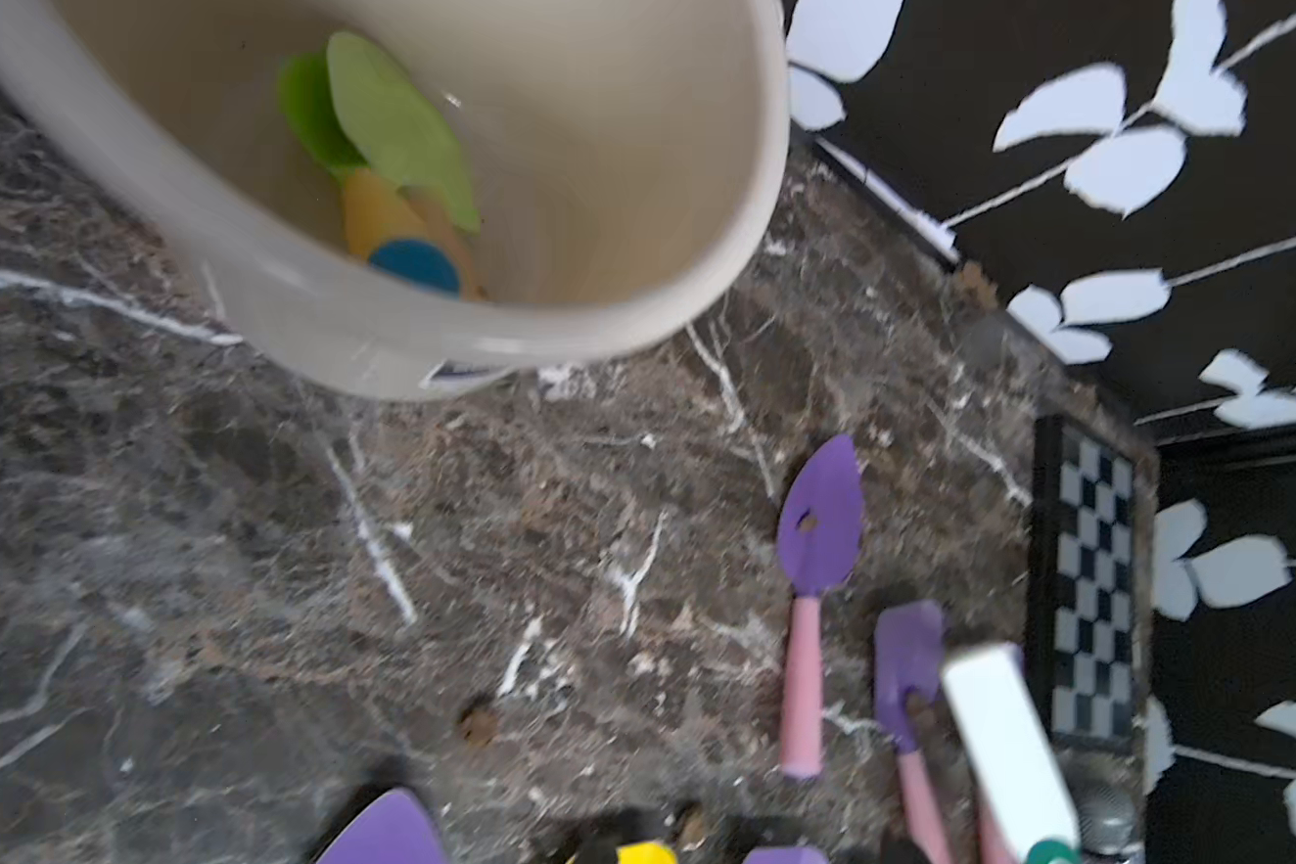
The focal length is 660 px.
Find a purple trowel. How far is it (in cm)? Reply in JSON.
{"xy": [823, 510], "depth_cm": 46.1}
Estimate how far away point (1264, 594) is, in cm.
72.2
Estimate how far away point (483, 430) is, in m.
0.340
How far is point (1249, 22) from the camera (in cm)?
39.1
